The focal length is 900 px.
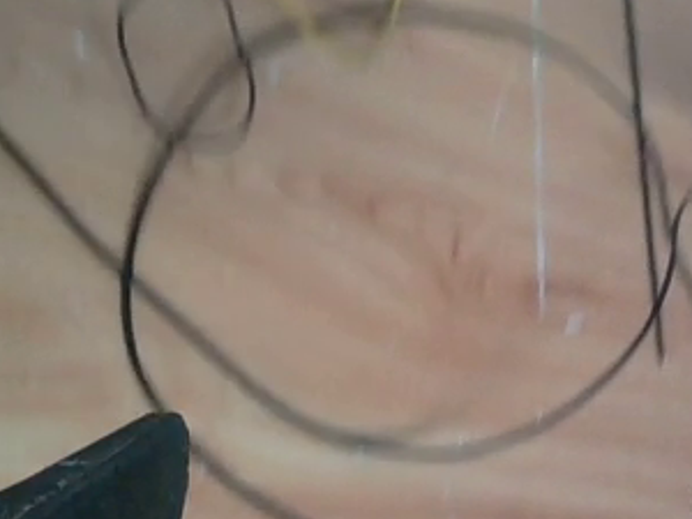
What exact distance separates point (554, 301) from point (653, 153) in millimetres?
103

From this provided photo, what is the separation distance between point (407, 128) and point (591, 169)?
4.06 inches

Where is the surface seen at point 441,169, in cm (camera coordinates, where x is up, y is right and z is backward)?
(3.5, 3.8, -35.4)

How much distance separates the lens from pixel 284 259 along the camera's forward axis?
1.024 ft

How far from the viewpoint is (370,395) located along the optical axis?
12.71 inches

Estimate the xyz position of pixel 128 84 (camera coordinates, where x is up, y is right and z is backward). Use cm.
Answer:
(5.3, -6.6, -29.1)

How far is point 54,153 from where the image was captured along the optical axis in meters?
0.276

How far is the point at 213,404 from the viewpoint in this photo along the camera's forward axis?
0.290 meters

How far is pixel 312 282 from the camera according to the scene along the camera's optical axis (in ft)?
1.039

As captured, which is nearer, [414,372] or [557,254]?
[414,372]

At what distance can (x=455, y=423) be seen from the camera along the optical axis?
13.45 inches

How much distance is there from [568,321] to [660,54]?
154mm

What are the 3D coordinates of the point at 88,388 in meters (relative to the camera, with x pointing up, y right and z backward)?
(-0.038, -0.075, -0.271)

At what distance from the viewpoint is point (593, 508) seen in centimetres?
37.6

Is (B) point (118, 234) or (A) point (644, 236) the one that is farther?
(A) point (644, 236)

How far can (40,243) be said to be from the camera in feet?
0.886

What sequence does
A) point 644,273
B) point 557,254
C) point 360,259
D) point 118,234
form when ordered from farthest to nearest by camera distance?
point 644,273 > point 557,254 > point 360,259 > point 118,234

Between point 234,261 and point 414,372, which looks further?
point 414,372

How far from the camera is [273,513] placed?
11.65 inches

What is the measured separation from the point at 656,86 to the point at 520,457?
20.0 centimetres

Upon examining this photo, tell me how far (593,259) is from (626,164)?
0.053 m

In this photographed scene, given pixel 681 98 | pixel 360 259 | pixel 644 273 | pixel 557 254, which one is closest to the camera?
pixel 360 259

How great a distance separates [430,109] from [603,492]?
181 millimetres
